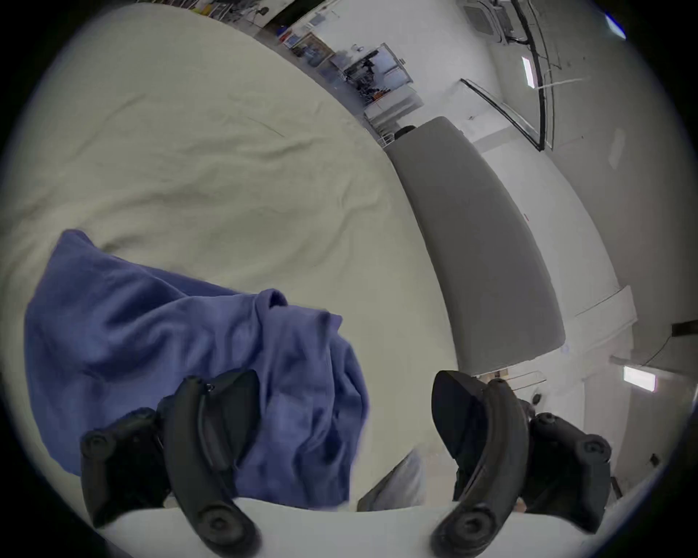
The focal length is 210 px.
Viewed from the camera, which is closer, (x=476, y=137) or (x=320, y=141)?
(x=320, y=141)

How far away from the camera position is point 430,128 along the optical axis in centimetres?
102.3

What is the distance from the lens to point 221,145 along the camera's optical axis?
0.203m

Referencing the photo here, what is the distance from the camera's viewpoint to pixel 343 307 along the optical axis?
0.972 ft

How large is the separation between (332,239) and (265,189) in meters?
0.135

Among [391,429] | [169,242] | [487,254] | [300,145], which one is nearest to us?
[169,242]

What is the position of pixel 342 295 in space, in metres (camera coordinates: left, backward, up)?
(0.010, -0.304, -0.023)

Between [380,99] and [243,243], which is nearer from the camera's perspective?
[243,243]

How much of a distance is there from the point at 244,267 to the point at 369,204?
0.427m

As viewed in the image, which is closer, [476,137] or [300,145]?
[300,145]

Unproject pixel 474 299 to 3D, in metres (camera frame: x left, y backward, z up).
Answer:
(-0.529, -0.768, -0.081)

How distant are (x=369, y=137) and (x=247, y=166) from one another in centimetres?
104.0

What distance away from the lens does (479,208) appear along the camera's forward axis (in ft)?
2.625

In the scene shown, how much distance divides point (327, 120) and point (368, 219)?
40.9 cm

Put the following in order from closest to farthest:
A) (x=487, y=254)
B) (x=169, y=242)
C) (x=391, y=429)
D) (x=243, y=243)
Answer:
(x=169, y=242) → (x=243, y=243) → (x=391, y=429) → (x=487, y=254)

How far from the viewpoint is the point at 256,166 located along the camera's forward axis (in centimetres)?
24.6

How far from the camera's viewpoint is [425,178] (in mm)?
1008

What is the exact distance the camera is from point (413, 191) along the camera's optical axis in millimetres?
1045

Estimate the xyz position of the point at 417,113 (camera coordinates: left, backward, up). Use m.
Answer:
(-2.498, -5.705, 6.127)

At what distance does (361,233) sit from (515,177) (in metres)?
8.211

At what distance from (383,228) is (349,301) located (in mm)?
313

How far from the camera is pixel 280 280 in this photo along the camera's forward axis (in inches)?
8.78

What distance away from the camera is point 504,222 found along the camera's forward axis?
721 millimetres
